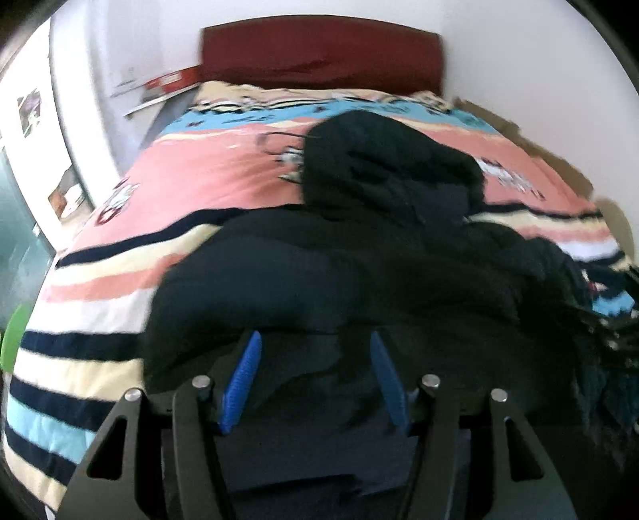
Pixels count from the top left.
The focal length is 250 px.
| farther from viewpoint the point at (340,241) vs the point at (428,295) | The point at (340,241) |
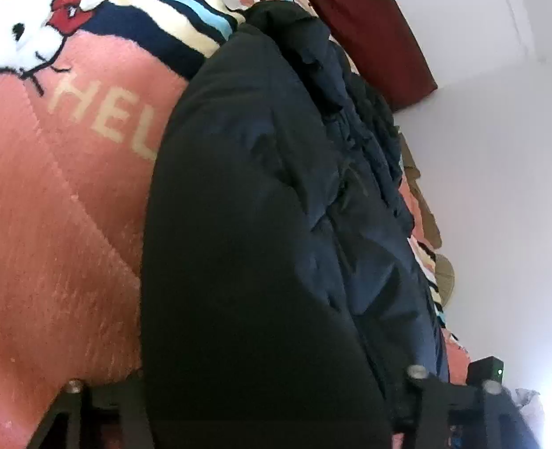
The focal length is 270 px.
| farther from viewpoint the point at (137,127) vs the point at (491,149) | The point at (491,149) |
